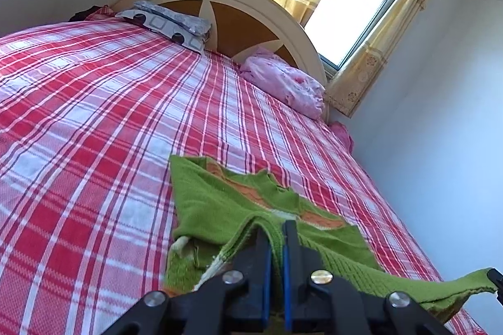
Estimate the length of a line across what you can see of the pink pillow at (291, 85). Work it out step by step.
Real size ~ 55.1 cm
Opposite edges: (247, 58), (323, 106)
Apparent size = sqrt((323 - 247)**2 + (106 - 58)**2) = 90 px
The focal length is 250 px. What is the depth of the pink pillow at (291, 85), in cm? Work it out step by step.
Depth = focal length * real size / apparent size = 250 * 55.1 / 90 = 153.1 cm
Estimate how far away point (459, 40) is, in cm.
166.0
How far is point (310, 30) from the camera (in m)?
1.768
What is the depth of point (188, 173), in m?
0.356
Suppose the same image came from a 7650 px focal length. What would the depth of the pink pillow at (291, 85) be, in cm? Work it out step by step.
Depth = focal length * real size / apparent size = 7650 * 55.1 / 90 = 4683.5 cm
